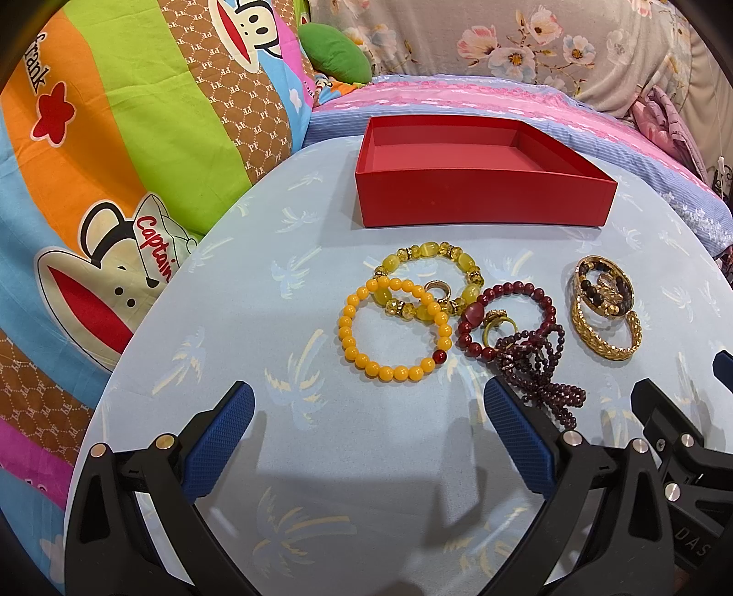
So how far away from us is the spot at [185, 138] in this picture? Reply in plain English. About 9in.
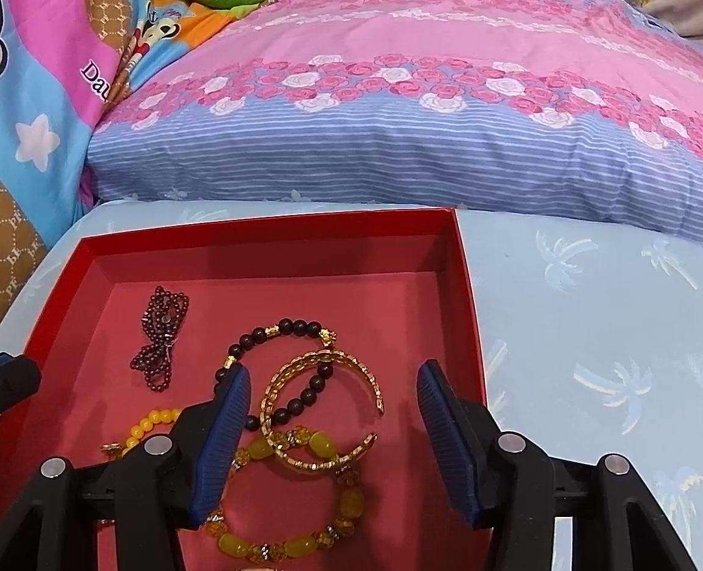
So how far away from us is the spot at [73, 183] in this picture? Reply in plain English. About 13in.
